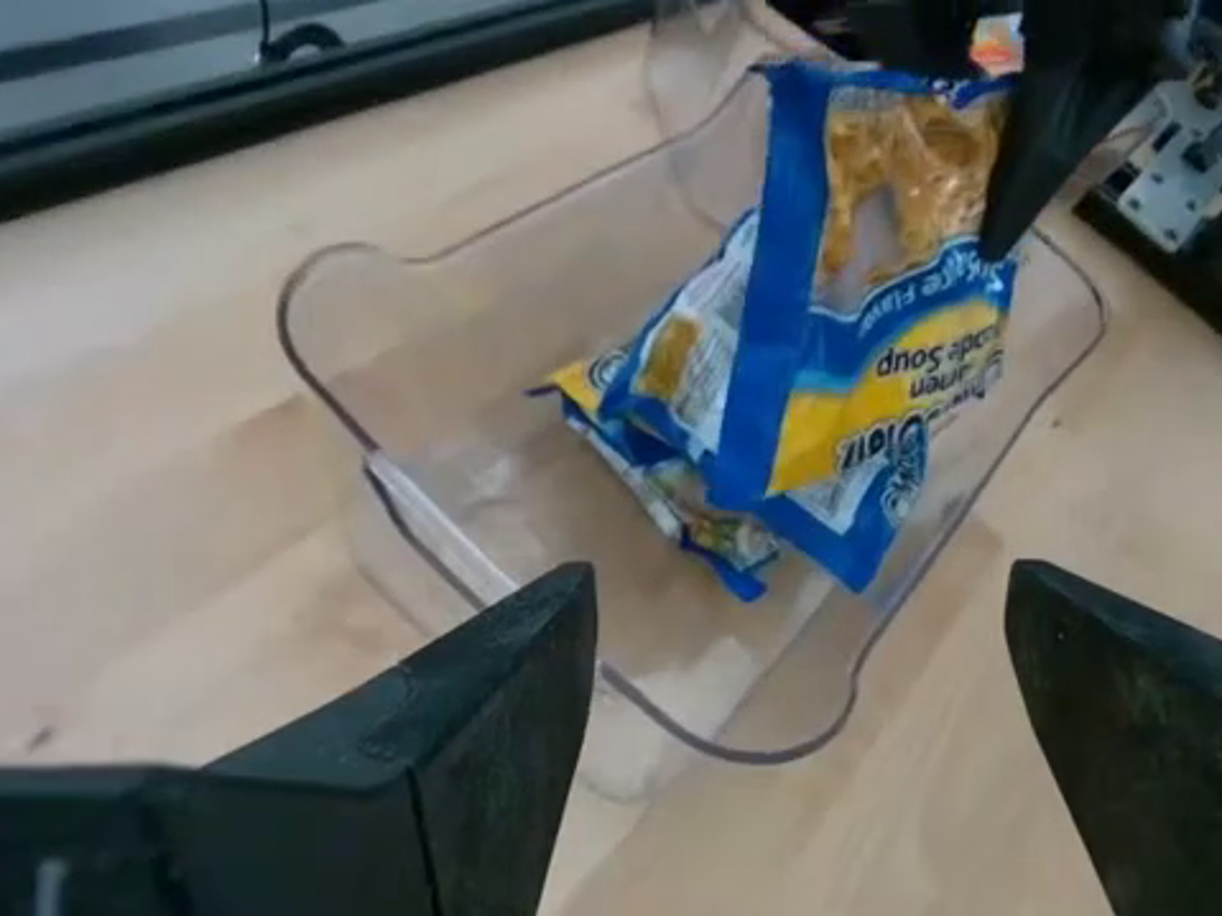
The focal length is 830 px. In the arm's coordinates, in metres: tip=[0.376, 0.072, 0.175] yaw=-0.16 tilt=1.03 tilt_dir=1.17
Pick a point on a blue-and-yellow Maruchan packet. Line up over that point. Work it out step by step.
Blue-and-yellow Maruchan packet: pixel (873, 304)
Spot straight below the gripper: (545, 865)
Error right in the picture ≈ 0.048 m
Error up in the picture ≈ 0.124 m
Picture right, in the arm's axes = (cos(yaw), sin(yaw)) = (cos(-0.16), sin(-0.16)) = (0.987, -0.159)
Picture up, in the arm's axes = (-sin(yaw), cos(yaw)) = (0.159, 0.987)
Move = error right × picture right + error up × picture up = 0.048 × (0.987, -0.159) + 0.124 × (0.159, 0.987) = (0.067, 0.115) m
Goal = tip + move = (0.376, 0.072) + (0.067, 0.115) = (0.443, 0.187) m
Distance to move = √(0.067² + 0.115²) = 0.133 m
Lined up before moving (within 0.02 m)? 0.133 ≥ 0.02, so no
